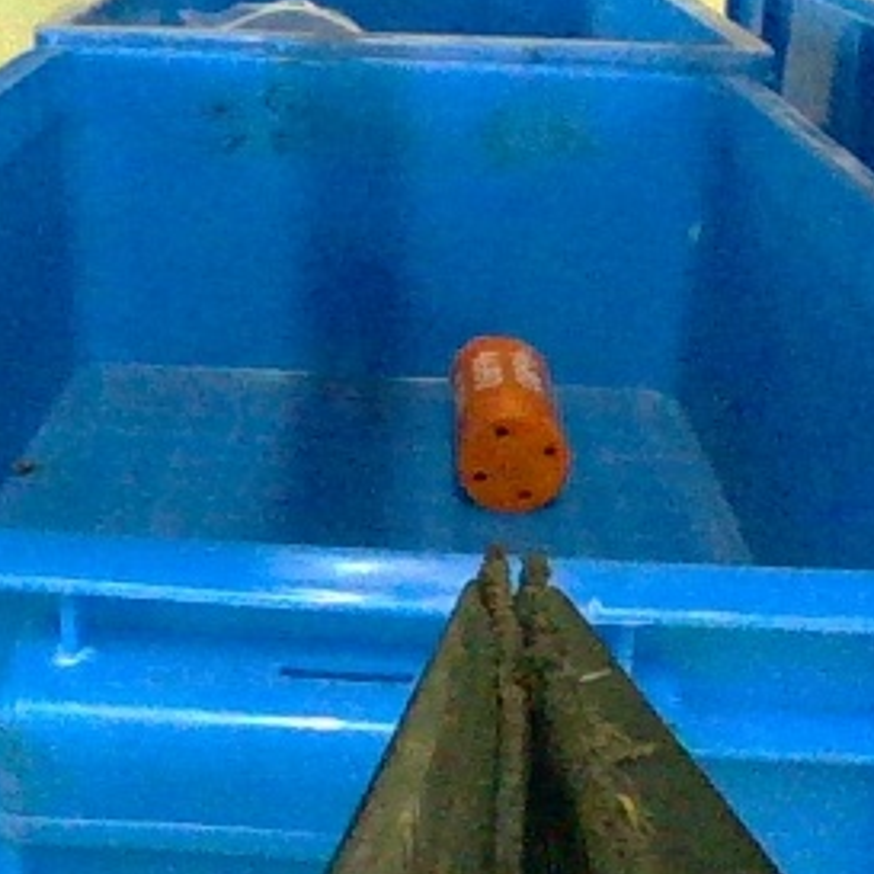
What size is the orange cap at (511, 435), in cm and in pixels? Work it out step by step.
True span ≈ 7.3 cm
Edges: (505, 339), (517, 511)
Span in the image = √((517 − 505)² + (511 − 339)²) = 172 px
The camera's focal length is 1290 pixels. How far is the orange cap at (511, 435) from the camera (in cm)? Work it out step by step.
Distance from the camera = focal length × true span / span in the image = 1290 × 7.3 / 172 = 54.8 cm
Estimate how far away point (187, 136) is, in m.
0.586
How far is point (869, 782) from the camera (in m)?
0.207
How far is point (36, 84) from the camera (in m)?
0.540
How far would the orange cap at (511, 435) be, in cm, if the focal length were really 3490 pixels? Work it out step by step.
Distance from the camera = focal length × true span / span in the image = 3490 × 7.3 / 172 = 148.1 cm
